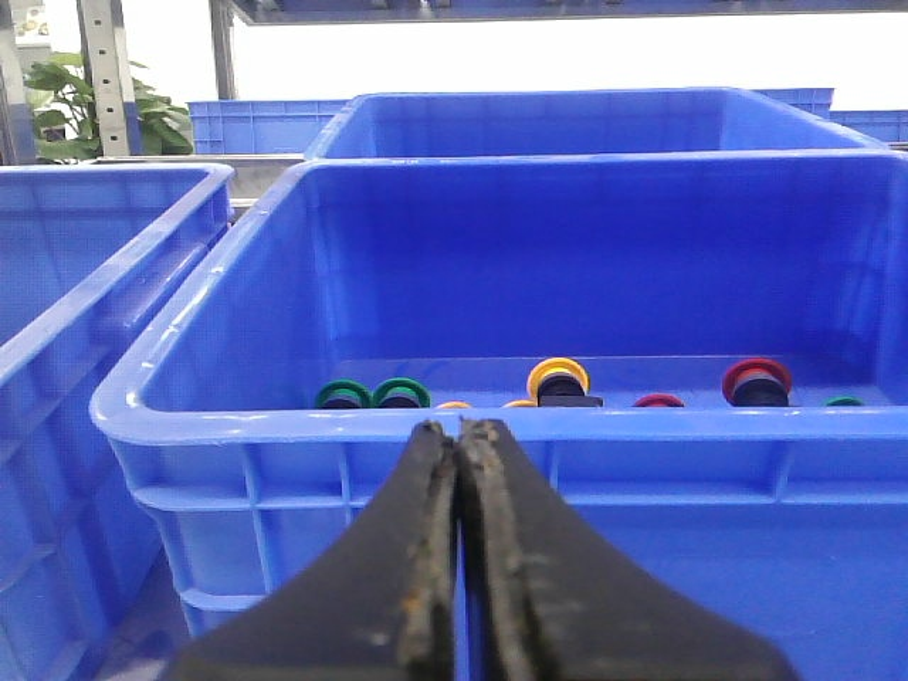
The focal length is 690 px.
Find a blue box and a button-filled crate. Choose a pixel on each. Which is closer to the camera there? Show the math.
Blue box: at (707, 119), depth ≈ 79.2 cm
Button-filled crate: at (657, 268), depth ≈ 51.4 cm
Comparison: 51.4 < 79.2
Answer: button-filled crate
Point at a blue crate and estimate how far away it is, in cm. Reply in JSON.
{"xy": [224, 126], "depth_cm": 151.9}
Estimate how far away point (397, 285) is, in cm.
52.2
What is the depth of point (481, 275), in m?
0.518
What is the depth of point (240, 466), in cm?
21.2
